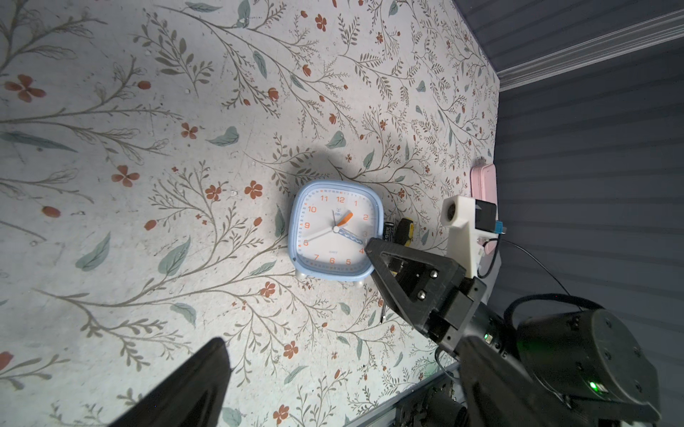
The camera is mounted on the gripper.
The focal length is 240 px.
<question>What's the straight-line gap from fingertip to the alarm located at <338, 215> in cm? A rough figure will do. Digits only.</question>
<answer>14</answer>
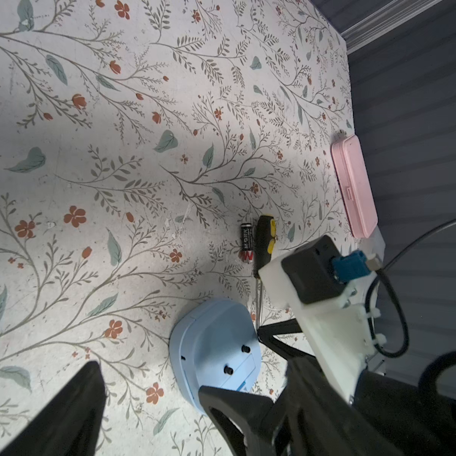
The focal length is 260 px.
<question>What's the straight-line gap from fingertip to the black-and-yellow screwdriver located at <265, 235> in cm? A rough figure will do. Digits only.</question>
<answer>25</answer>
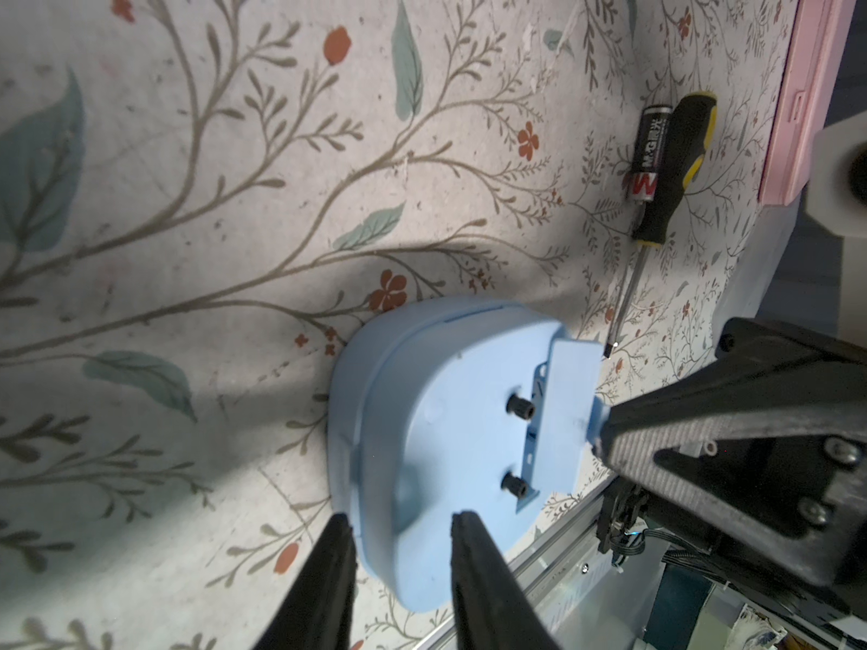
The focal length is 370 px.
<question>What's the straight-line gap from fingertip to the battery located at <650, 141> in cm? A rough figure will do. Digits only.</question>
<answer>23</answer>
